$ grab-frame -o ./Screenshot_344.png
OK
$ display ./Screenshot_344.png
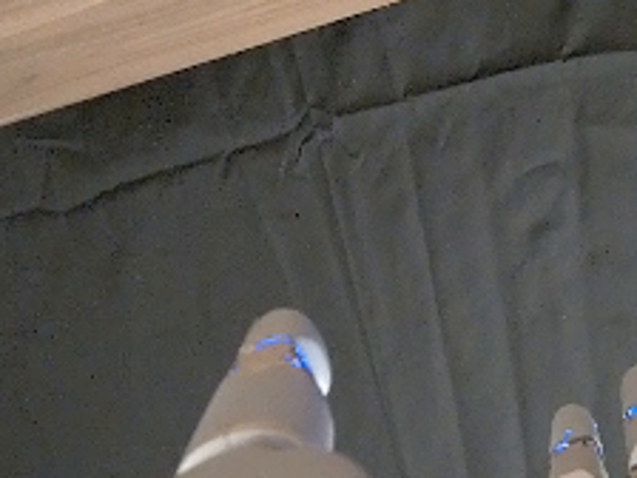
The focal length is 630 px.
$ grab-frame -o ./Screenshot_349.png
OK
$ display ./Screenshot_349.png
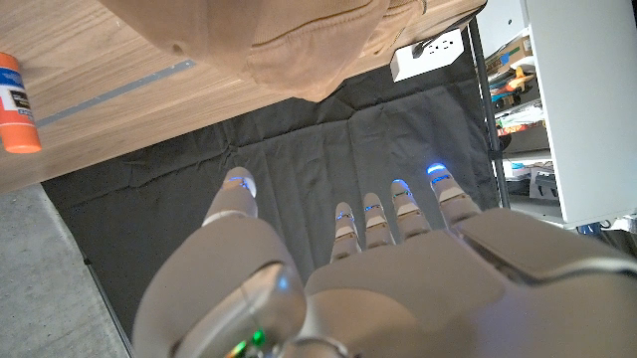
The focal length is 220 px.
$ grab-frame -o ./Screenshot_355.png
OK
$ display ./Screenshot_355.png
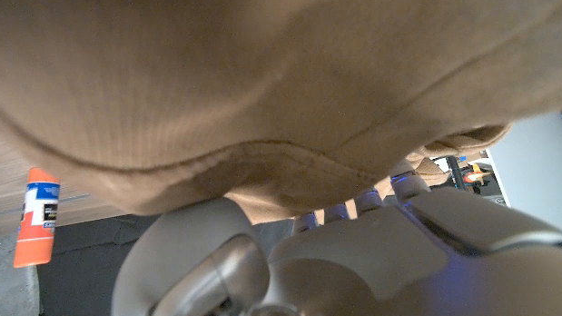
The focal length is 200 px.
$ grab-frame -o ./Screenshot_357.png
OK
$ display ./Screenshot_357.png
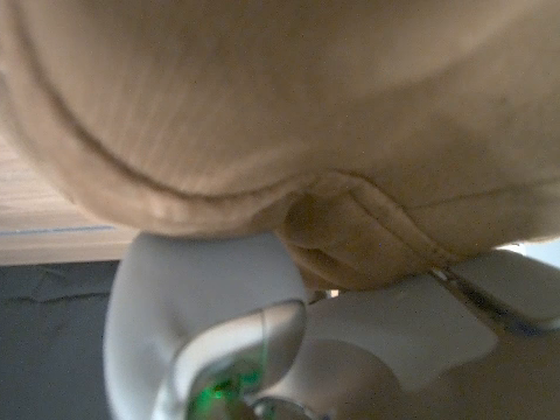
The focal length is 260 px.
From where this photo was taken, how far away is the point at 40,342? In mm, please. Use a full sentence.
The camera's distance to the point at 40,342 comes out to 672 mm.
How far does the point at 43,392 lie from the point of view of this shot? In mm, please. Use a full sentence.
The photo places the point at 43,392 at a depth of 654 mm.
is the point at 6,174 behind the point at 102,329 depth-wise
no
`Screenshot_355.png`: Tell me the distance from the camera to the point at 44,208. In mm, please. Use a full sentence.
From where the picture was taken, the point at 44,208 is about 274 mm away.
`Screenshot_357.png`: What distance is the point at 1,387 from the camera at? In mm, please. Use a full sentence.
From the lens, the point at 1,387 is about 661 mm away.
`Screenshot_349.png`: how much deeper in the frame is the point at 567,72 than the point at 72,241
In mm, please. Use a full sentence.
Measured from the camera, the point at 567,72 sits behind the point at 72,241 by 267 mm.
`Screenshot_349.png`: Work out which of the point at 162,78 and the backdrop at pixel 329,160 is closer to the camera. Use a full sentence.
Depth-wise, of the point at 162,78 and the backdrop at pixel 329,160, the nearer is the point at 162,78.
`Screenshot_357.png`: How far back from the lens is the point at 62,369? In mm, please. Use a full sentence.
The point at 62,369 appears at a camera distance of 660 mm.
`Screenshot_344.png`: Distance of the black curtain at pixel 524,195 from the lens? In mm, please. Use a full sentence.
The camera's distance to the black curtain at pixel 524,195 comes out to 718 mm.
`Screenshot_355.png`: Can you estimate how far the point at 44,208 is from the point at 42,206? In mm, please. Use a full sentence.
The straight-line distance between the point at 42,206 and the point at 44,208 is 3 mm.
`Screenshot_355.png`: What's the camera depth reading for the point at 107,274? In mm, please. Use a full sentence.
Looking through the camera, the point at 107,274 is about 716 mm away.
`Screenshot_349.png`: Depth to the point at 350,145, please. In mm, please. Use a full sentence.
The photo places the point at 350,145 at a depth of 691 mm.
